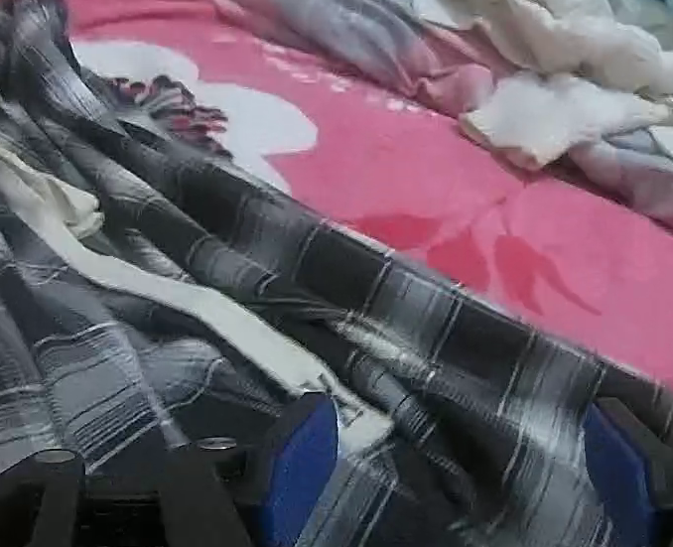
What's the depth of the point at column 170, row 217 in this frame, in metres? 0.279 metres
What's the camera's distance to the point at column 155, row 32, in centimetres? 54.9 centimetres
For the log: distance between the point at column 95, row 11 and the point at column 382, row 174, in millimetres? 282 millimetres
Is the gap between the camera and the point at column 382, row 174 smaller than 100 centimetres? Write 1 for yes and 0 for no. 1
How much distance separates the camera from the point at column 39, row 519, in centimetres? 8.0 centimetres
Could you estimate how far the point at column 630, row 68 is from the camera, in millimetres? 538 millimetres
